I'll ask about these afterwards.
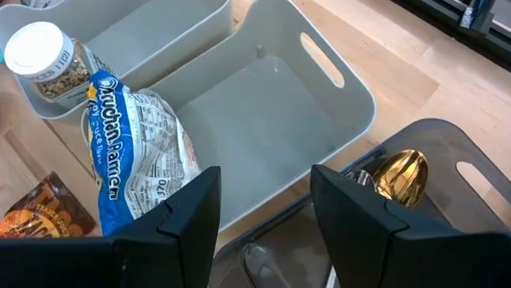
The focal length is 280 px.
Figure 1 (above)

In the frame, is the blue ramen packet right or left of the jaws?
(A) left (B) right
A
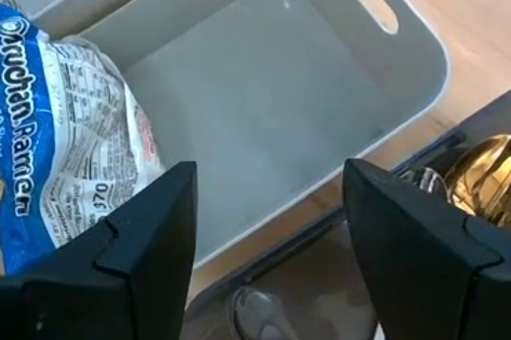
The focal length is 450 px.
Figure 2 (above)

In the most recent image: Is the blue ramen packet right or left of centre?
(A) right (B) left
B
